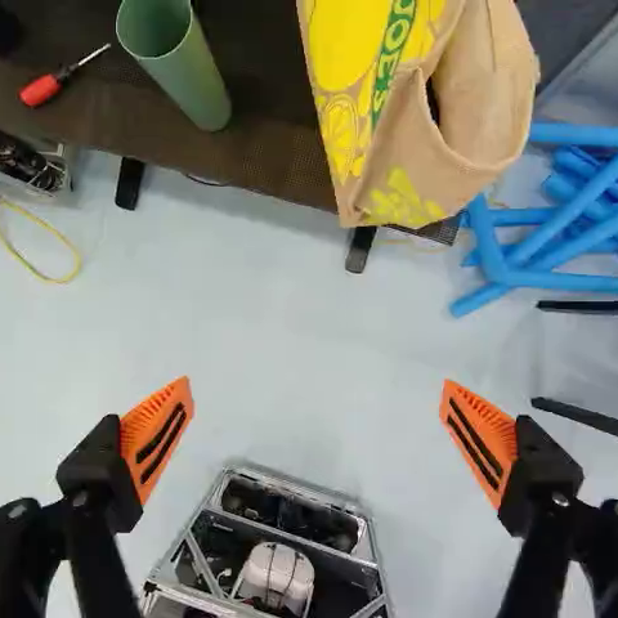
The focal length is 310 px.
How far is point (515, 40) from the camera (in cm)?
21.3
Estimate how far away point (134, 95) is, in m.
0.50
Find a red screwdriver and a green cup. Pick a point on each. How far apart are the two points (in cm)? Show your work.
Red screwdriver: at (43, 90), depth ≈ 48.4 cm
Green cup: at (175, 58), depth ≈ 33.9 cm
Gap across the image ≈ 30.1 cm
Depth gap = 48.4 − 33.9 = 14.5 cm
Total distance = √(gap across the image² + depth gap²) = √(30.1² + 14.5²) = 33.4 cm
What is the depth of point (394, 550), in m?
1.14
